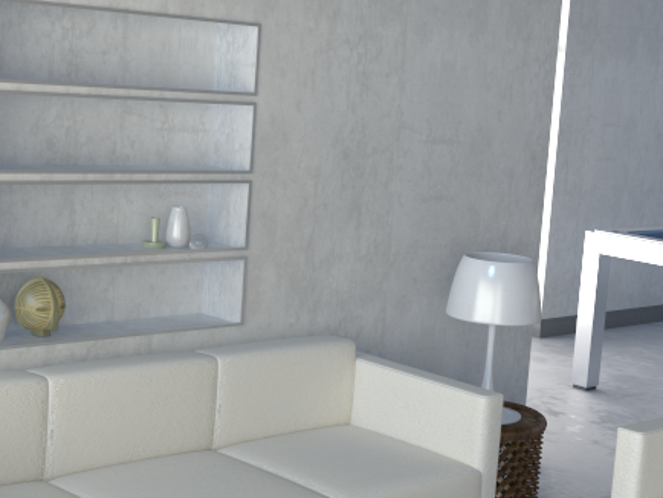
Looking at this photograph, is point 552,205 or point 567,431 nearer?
point 567,431

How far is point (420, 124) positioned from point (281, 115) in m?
0.64

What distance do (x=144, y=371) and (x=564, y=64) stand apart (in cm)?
460

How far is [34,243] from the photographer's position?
13.9 feet

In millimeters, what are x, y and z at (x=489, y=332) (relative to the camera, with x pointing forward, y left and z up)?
(4853, -569, -300)

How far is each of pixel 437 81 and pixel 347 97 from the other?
0.44m

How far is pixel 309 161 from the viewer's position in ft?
15.2

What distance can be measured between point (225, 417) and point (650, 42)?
516cm

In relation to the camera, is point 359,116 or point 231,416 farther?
point 359,116

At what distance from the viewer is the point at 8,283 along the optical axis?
4.21 meters

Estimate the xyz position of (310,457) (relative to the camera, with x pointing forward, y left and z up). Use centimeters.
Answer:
(414, 6, -63)

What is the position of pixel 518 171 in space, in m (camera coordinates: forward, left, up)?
(5.34, -0.74, 0.31)

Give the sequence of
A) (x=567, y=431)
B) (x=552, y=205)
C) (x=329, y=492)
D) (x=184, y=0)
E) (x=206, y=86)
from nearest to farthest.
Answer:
(x=329, y=492) < (x=184, y=0) < (x=206, y=86) < (x=567, y=431) < (x=552, y=205)

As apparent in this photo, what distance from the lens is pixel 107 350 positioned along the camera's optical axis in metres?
4.22

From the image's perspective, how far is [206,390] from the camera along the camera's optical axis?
4184 millimetres

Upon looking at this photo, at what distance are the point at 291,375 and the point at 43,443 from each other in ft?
2.84

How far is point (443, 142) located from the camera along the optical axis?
16.5ft

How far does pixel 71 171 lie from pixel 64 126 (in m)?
0.27

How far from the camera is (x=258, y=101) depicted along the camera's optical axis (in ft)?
14.6

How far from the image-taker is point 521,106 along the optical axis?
529 centimetres

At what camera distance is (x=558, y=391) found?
680cm

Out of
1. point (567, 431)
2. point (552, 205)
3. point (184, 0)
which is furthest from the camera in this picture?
point (552, 205)
